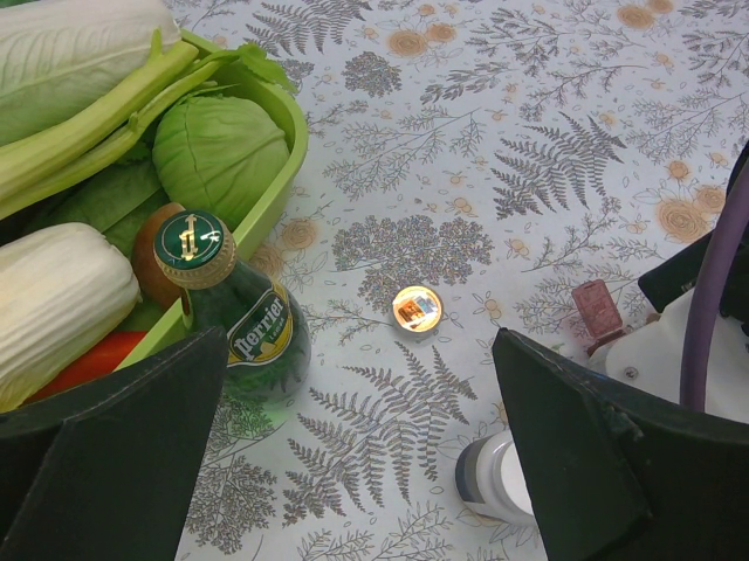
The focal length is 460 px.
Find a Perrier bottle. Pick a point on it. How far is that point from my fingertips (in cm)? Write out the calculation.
Where the fingertips would meet: pixel (361, 340), depth ≈ 14.9 cm
Perrier bottle: pixel (227, 292), depth ≈ 19.0 cm
Forward = object depth − fingertip depth = 19.0 − 14.9 = 4.1 cm
Right of the fingertips ≈ -5.6 cm
Down from the fingertips ≈ -1.5 cm
Distance = √(forward² + right² + down²) = √(4.1² + (-5.6)² + (-1.5)²) = 7.1 cm
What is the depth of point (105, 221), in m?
0.320
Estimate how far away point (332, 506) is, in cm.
29.9
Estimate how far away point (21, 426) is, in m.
0.070
